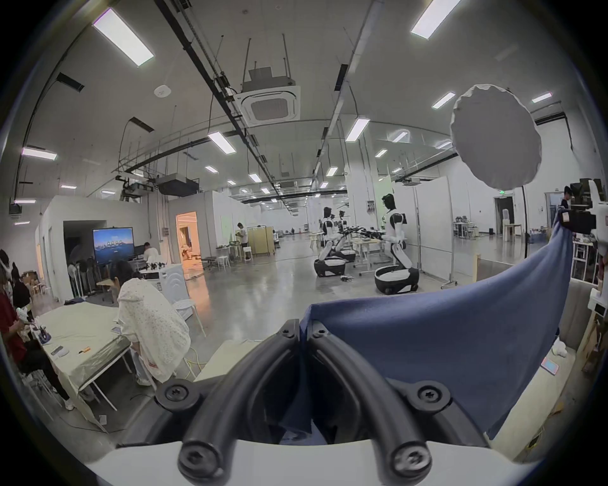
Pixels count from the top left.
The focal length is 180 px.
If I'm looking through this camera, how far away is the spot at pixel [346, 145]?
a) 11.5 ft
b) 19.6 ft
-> b
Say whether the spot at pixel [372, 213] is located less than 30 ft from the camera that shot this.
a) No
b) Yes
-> b
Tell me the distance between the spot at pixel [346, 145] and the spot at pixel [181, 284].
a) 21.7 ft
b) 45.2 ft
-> a
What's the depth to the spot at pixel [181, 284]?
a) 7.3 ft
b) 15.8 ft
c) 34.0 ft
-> a
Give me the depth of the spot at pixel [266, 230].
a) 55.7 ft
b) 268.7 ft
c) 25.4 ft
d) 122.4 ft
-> c
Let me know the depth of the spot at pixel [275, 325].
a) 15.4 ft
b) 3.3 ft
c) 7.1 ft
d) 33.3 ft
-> c
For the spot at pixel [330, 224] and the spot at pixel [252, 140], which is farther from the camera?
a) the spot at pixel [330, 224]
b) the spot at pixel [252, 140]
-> b
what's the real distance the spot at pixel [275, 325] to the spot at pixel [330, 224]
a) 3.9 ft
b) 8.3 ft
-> b
